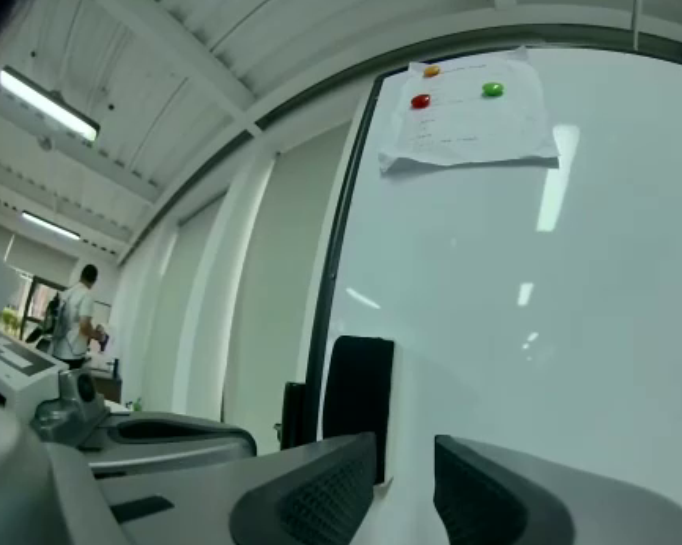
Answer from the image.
how far away is the surface at (244, 336) from the camera in this shot
Answer in centimeters. Roughly is fine. Don't use digits.
=> One hundred thirty-two centimetres
Is the red magnet seen at (421, 100) in front of the surface at (282, 186), as seen from the camera?
=> Yes
How far is the surface at (279, 199) from where the picture was taken? Answer in centimeters. Roughly is fine. Don't use digits.
=> One hundred fifty-seven centimetres
Next, the distance between the red magnet seen at (421, 100) and the surface at (588, 400). Answer in centimeters. Roughly is fine. Don't use digits.
=> Forty-two centimetres
Camera distance of the surface at (252, 369)? Answer in centimeters. Roughly is fine. Don't use digits.
=> One hundred nineteen centimetres
So how far away from us is the surface at (588, 400) in this picture? Answer in centimeters. Roughly is fine. Don't use digits.
=> Nine centimetres
Along the viewing direction, how far away is the surface at (392, 152)? Answer in centimeters. Roughly is fine. Don't use digits.
=> Twenty-nine centimetres
